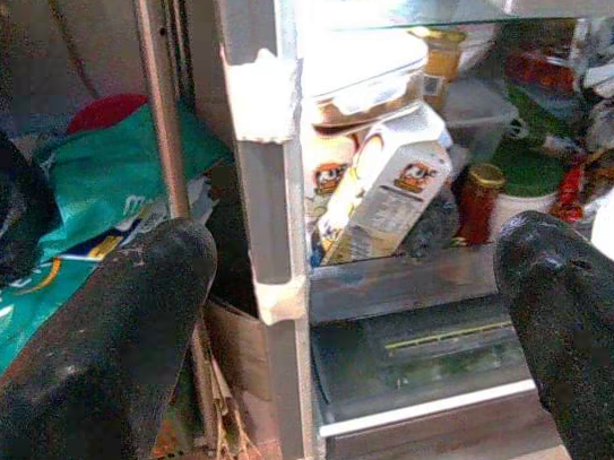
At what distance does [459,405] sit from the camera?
1.649 ft

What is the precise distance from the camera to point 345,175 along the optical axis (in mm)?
507

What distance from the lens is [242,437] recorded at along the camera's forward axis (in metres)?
0.809

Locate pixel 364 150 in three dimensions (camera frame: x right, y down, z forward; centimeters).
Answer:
(6.0, -8.3, 47.9)

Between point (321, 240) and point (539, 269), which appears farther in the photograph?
point (321, 240)

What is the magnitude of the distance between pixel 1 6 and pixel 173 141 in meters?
0.445

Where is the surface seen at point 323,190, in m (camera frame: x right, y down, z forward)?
(0.020, -0.047, 0.538)

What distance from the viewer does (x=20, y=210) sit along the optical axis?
0.488 m

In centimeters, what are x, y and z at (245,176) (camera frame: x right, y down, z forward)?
(-3.3, -2.9, 25.4)

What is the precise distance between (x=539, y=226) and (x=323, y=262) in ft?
1.382

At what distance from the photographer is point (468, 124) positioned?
0.493 meters

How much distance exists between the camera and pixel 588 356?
0.067m

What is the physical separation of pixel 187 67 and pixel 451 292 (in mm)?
475

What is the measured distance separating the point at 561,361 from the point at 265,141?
189 millimetres

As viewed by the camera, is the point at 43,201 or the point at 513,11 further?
the point at 43,201

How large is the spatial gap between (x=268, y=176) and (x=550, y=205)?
40.5 centimetres

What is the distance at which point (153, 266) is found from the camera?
78 mm

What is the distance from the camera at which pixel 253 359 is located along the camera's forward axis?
0.764 metres

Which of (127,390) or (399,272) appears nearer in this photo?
(127,390)

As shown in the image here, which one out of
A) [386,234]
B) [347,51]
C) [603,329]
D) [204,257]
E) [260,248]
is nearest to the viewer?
[603,329]

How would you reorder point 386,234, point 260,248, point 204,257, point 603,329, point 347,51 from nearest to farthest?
point 603,329 < point 204,257 < point 260,248 < point 347,51 < point 386,234

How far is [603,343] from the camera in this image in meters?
0.065

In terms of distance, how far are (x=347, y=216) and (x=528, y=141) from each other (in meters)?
0.224
